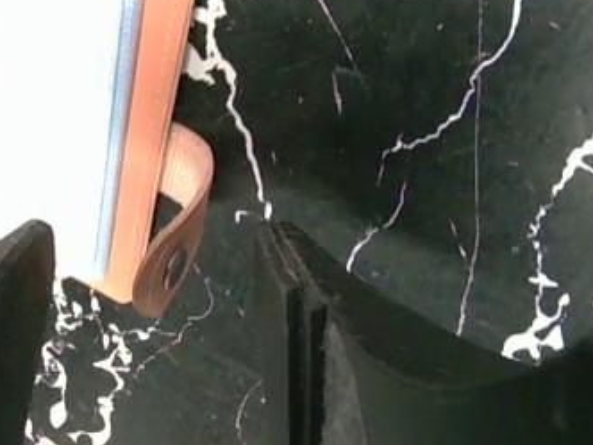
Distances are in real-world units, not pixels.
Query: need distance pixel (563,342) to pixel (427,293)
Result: ~3.1 cm
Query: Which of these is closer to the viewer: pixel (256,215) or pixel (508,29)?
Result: pixel (508,29)
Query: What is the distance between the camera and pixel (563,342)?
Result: ~17.5 cm
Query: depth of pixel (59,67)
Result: ~16.7 cm
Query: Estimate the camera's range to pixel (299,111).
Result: ~16.4 cm
